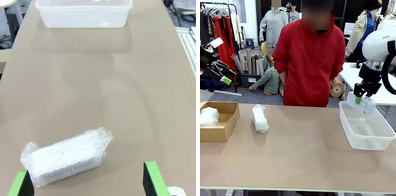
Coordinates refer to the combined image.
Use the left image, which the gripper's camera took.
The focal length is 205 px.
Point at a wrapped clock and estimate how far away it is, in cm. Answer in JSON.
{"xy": [66, 156], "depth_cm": 38.0}
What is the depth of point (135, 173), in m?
0.43
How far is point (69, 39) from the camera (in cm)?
66.4
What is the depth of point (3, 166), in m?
0.45
